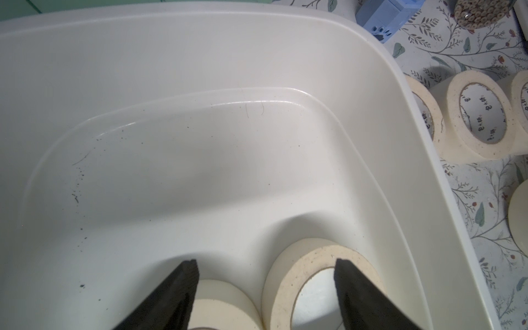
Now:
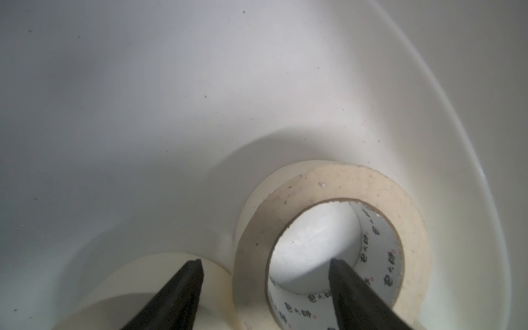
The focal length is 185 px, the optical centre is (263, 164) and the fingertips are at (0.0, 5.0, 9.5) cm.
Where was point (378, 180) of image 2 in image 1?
[363, 261]
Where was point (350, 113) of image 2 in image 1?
[348, 215]
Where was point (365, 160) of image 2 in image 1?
[354, 247]
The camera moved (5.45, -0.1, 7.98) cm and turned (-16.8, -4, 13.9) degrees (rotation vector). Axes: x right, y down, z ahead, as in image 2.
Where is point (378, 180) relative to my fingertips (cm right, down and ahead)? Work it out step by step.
Match in image 1: (363, 261)
Lens distortion: small
With the camera's turn undone = (363, 261) rotated by (16.8, 4, -13.9) degrees = (384, 176)
Shift in x = 384 - 378 = 6 px, too small to triangulate
Estimated depth ~ 9.8 cm
Right of the camera = (x - centre x) * depth / focal length = (378 - 263) * 9.8 / 185 = 6.1 cm
Down from the camera = (y - centre y) * depth / focal length = (180 - 164) * 9.8 / 185 = 0.8 cm
Offset = (right, down, depth) - fingertips = (6.1, 0.8, 9.8) - (0.0, 5.0, 9.5) = (6.1, -4.2, 0.3) cm
Would closing now pinch that exact spot? no
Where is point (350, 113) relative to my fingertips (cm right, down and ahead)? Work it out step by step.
Match in image 1: (348, 215)
Lens distortion: small, but non-square pixels can throw off triangulation
Estimated depth ~ 13.1 cm
Right of the camera ~ 6.2 cm
Down from the camera ~ -3.4 cm
Offset = (right, down, depth) - fingertips = (6.2, -3.4, 13.1) - (0.0, 5.0, 9.5) = (6.2, -8.4, 3.6) cm
Would closing now pinch that exact spot? no
